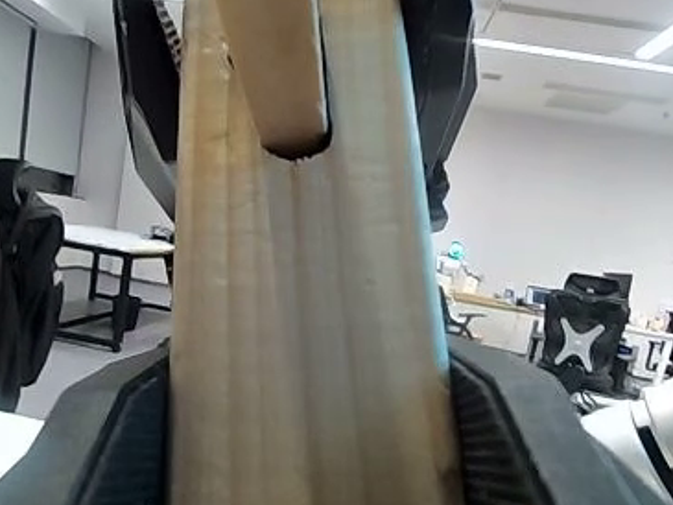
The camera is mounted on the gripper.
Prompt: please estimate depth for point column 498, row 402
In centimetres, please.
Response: Around 6.8cm.

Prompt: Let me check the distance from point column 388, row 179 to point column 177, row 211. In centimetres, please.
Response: Around 3.3cm.

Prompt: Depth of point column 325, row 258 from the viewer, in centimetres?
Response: Around 8.2cm.

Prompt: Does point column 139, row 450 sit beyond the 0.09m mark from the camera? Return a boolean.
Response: False

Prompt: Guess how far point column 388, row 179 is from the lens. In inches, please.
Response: Around 3.4in.

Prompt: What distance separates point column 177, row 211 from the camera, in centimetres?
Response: Around 8.8cm.

